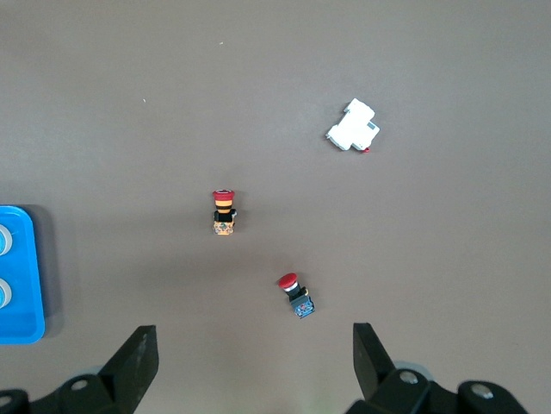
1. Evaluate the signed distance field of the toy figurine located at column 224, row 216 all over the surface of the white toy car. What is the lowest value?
18.5 cm
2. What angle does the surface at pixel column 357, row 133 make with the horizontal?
0 deg
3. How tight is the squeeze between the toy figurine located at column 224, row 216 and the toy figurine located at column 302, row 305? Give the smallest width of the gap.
12.5 cm
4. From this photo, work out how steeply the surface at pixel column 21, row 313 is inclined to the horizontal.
1 deg
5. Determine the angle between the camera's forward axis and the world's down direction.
9 deg
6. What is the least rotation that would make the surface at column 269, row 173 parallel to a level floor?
0 deg
